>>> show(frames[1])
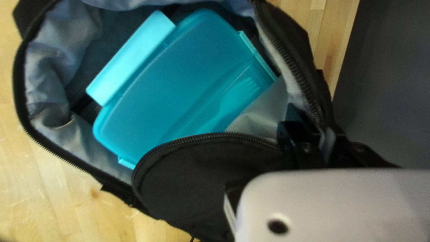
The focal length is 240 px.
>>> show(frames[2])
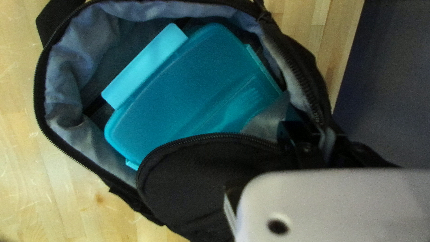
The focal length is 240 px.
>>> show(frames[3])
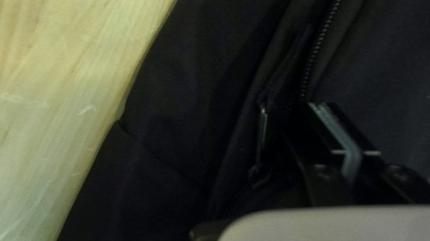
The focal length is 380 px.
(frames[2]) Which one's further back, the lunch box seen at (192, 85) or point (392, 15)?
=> point (392, 15)
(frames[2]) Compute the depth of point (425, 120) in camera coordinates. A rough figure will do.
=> Depth: 18 inches.
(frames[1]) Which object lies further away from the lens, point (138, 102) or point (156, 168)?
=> Point (138, 102) is deeper.
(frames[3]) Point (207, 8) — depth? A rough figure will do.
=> Close to 7 inches.
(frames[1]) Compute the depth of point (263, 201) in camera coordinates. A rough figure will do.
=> 3 inches or so.
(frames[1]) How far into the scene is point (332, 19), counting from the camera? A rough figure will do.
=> 15 inches.
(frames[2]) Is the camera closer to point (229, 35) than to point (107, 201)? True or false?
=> true
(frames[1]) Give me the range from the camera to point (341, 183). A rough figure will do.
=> 3 inches, roughly.
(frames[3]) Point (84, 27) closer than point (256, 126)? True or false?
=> true
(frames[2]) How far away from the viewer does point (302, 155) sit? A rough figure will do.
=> It's about 4 inches away.
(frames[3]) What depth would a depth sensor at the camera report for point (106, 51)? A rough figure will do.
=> 7 inches.
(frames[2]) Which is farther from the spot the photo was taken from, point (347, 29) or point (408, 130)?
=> Point (408, 130) is the farther one.
